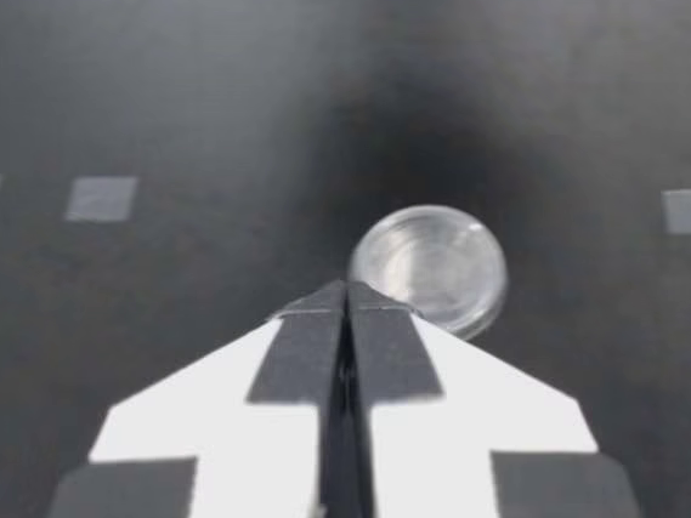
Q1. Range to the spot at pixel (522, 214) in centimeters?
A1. 27.2 centimeters

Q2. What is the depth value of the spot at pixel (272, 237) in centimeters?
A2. 27.3 centimeters

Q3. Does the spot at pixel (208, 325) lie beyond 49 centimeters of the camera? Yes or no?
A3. no

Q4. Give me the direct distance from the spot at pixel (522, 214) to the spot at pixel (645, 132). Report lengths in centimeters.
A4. 6.0 centimeters

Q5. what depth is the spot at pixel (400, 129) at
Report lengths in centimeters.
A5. 29.3 centimeters

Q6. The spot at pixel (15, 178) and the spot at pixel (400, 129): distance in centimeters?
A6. 14.5 centimeters

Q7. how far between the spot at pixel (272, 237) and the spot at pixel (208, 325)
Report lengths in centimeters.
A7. 3.9 centimeters

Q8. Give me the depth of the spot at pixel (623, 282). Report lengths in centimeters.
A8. 25.8 centimeters

